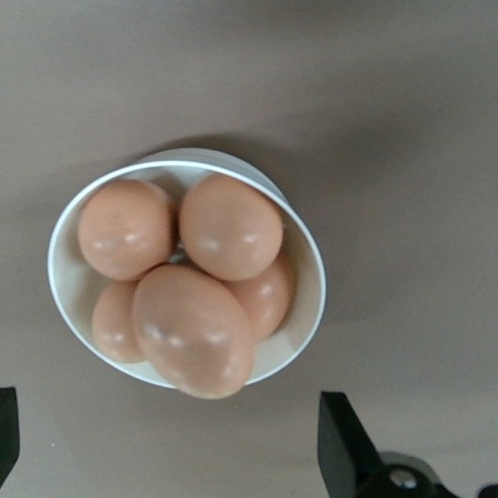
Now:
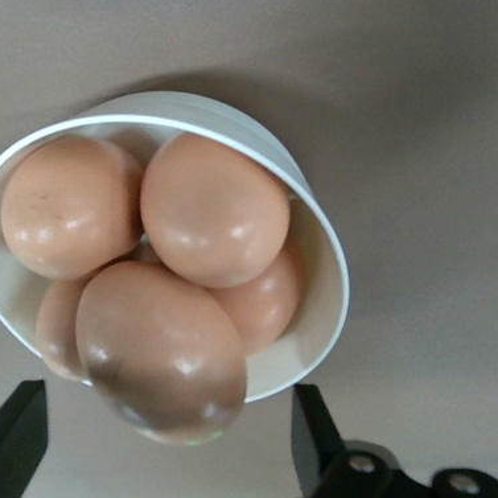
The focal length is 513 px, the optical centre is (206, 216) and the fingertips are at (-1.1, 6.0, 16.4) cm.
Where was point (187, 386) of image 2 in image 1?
[213, 351]
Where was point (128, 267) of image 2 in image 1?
[170, 268]
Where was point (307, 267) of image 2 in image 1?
[295, 276]
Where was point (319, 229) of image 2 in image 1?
[303, 242]
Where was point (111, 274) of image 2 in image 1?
[158, 272]
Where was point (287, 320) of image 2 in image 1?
[281, 316]
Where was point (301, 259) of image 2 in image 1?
[291, 270]
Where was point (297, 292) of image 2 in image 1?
[288, 295]
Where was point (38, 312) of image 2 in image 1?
[94, 311]
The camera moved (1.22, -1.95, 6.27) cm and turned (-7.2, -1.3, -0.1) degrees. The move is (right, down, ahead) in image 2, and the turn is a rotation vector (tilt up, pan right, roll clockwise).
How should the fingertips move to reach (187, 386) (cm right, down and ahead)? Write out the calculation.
In image 1: (213, 351)
Lens distortion: small
Without the rotation = (213, 351) rotated by (7.2, 1.3, 0.1) degrees = (224, 284)
Shift in y = 284 - 386 = -102 px
Pixels from centre = 284 - 216 = 68 px
Depth = (focal length × move down - pixels from centre × move ahead) / shift = (513 × (-1.95) - 68 × 6.27) / (-102) = (-1000.35 - 426.36) / (-102) = -1426.71 / (-102) = 14.0 cm
Right of the camera = (x - centre x) × depth / focal length = (187 - 206) × 14.0 / 513 = -0.5 cm
Down from the camera = (y - centre y) × depth / focal length = (386 - 216) × 14.0 / 513 = 4.6 cm
From the fingertips = (right, down, depth) - fingertips = (-0.5, 4.6, 14.0) - (-1.1, 6.0, 16.4) = (0.6, -1.4, -2.4) cm
Between the fingers? maybe
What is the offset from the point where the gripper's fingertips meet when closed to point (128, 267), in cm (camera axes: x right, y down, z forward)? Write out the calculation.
In image 1: (170, 268)
Lens distortion: small
Without the rotation = (170, 268) rotated by (7.2, 1.3, 0.1) degrees = (182, 203)
Shift in y = 203 - 267 = -64 px
Pixels from centre = 203 - 216 = -13 px
Depth = (focal length × move down - pixels from centre × move ahead) / shift = (513 × (-1.95) - (-13) × 6.27) / (-64) = (-1000.35 - (-81.51)) / (-64) = -918.84 / (-64) = 14.4 cm
Right of the camera = (x - centre x) × depth / focal length = (128 - 206) × 14.4 / 513 = -2.2 cm
Down from the camera = (y - centre y) × depth / focal length = (267 - 216) × 14.4 / 513 = 1.4 cm
From the fingertips = (right, down, depth) - fingertips = (-2.2, 1.4, 14.4) - (-1.1, 6.0, 16.4) = (-1.1, -4.6, -2.0) cm
Between the fingers? no
